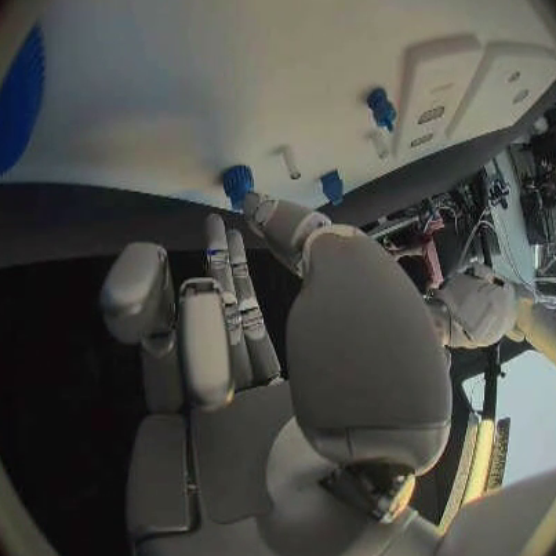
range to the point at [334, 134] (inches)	4.7
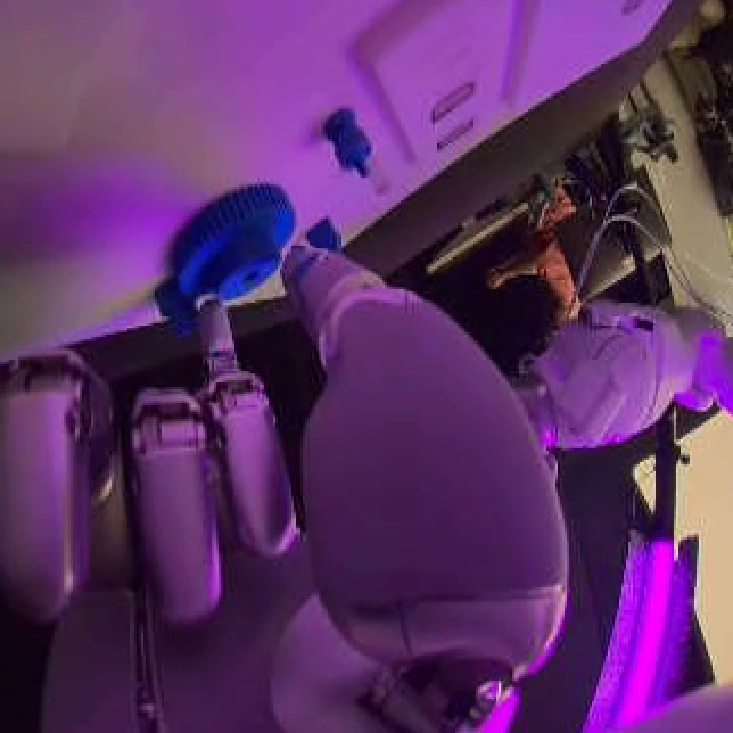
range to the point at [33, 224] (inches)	1.9
